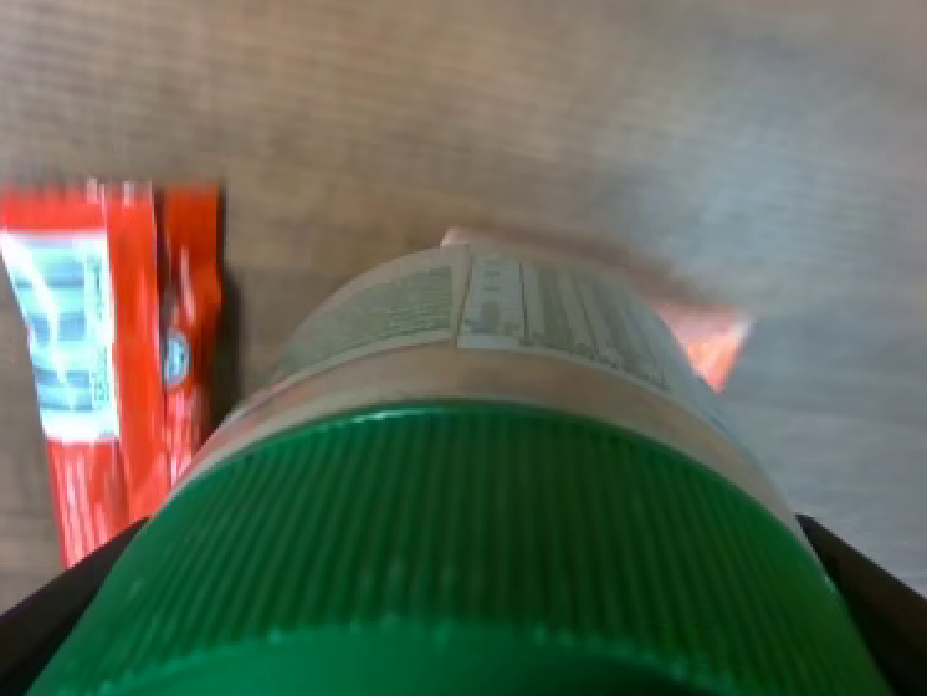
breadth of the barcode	0.5 inches
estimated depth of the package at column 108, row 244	5.2 inches
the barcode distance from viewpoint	5.2 inches
